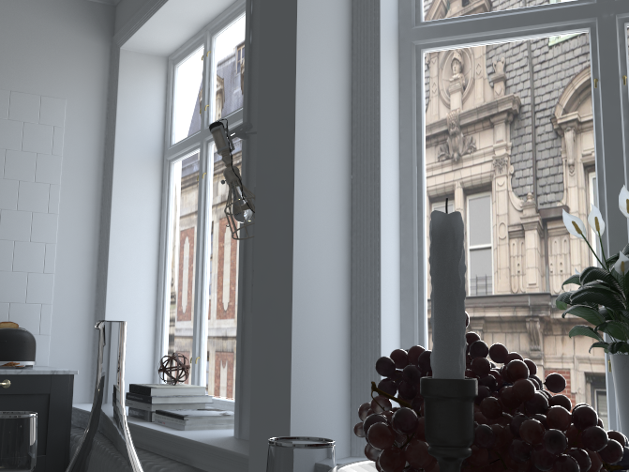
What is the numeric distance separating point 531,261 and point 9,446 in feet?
6.20

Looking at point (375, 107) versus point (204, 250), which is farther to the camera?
point (204, 250)

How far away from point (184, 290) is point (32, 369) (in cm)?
91

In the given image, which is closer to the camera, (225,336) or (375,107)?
(375,107)

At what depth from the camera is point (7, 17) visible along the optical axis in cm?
459

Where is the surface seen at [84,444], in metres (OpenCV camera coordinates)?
(-0.28, 0.25, 1.01)

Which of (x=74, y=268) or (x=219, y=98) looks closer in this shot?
(x=219, y=98)

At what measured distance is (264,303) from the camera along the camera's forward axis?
7.75 ft

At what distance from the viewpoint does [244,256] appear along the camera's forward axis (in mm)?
3078

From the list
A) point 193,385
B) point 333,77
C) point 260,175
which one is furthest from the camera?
point 193,385

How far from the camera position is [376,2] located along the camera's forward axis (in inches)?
108

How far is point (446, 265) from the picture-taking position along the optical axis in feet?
2.17

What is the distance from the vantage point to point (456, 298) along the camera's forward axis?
661 mm

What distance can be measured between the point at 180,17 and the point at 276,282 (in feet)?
8.05

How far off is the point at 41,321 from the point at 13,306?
0.17 m

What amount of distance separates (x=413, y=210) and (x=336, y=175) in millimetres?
387

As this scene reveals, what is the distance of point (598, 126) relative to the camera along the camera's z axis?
2.68 meters

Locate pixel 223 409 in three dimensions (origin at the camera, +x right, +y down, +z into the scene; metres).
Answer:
(-0.42, 0.81, 3.91)

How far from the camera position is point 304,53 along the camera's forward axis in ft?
8.05

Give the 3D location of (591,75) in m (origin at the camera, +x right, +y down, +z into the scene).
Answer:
(0.90, -0.52, 2.72)

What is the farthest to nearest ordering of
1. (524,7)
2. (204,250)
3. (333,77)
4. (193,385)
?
1. (204,250)
2. (193,385)
3. (524,7)
4. (333,77)

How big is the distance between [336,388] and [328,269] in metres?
0.36

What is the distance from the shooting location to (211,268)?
4.24m
